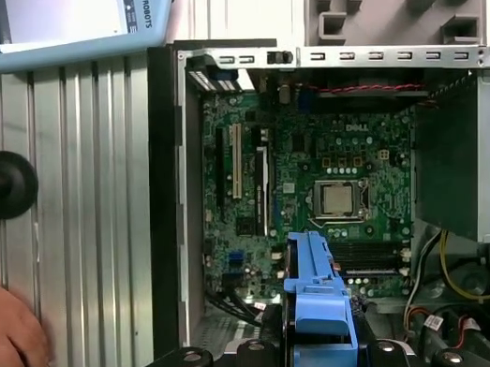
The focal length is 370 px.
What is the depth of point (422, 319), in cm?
40.1
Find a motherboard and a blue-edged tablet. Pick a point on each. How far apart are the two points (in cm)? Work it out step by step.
Motherboard: at (288, 168), depth ≈ 43.6 cm
Blue-edged tablet: at (71, 3), depth ≈ 41.8 cm
Offset across the image ≈ 31.1 cm
Depth offset = 43.6 - 41.8 = 1.8 cm
Total distance = √(offset across the image² + depth offset²) = √(31.1² + 1.8²) = 31.2 cm
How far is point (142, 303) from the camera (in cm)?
45.7
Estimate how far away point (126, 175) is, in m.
0.454
